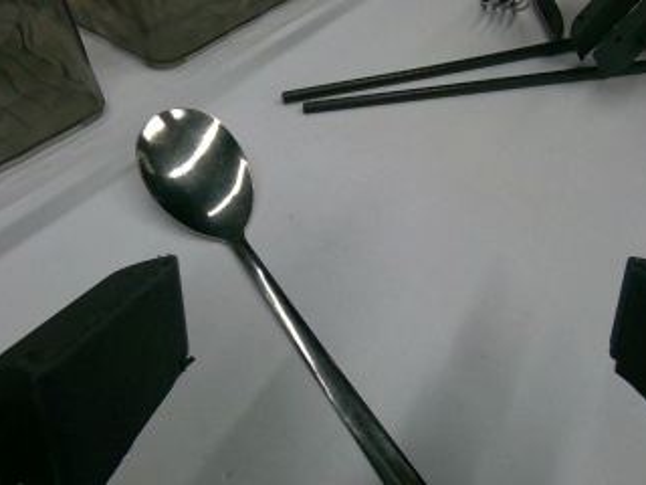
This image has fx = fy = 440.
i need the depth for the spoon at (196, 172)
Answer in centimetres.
It's about 15.6 centimetres away.
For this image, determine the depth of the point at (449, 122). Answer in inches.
Looks like 8.0 inches.
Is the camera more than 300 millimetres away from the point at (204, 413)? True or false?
false
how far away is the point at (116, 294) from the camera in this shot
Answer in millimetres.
The point at (116, 294) sits about 73 millimetres away.
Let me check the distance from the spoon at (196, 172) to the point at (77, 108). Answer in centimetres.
My estimate is 6.3 centimetres.
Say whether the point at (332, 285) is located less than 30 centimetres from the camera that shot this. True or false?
true
